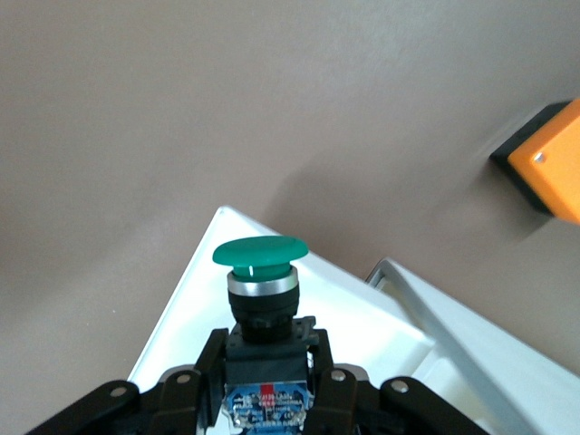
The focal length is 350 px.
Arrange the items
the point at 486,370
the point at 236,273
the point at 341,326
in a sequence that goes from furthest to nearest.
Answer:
the point at 341,326
the point at 486,370
the point at 236,273

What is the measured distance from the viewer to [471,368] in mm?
172

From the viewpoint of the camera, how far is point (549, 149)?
270mm

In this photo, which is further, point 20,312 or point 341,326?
point 20,312

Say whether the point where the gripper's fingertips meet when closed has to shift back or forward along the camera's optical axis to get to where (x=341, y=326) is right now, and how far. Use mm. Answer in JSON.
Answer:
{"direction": "forward", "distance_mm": 77}

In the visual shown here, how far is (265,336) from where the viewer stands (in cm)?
14.0

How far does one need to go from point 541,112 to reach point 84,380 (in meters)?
0.558

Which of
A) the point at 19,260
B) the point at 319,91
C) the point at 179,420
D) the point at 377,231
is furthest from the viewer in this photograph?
the point at 19,260

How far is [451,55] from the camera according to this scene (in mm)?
317

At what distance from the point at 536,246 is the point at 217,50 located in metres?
0.365

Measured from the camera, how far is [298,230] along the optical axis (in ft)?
1.174

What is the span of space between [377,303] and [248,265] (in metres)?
0.139

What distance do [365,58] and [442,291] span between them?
244 millimetres

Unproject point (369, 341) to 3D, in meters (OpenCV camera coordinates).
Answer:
(0.053, 0.084, 0.240)

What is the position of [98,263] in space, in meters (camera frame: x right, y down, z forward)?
(-0.208, 0.048, 0.374)

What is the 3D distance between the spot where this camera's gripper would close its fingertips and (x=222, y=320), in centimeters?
11.2

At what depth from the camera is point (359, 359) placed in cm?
24.1

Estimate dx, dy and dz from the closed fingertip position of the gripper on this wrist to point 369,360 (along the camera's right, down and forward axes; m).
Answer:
(0.064, 0.038, 0.077)

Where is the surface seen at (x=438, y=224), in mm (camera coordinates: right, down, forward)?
(146, 5, 349)

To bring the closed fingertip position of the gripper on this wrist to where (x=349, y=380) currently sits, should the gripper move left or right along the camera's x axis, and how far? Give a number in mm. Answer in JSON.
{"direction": "right", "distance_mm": 30}

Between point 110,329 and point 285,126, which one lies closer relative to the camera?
point 285,126

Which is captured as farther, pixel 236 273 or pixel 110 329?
pixel 110 329

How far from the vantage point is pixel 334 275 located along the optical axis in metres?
0.258

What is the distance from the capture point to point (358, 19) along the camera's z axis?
315 millimetres

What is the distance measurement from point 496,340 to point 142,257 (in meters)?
0.338

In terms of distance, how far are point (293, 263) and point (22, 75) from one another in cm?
32.6

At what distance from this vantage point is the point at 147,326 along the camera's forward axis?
38.7 cm
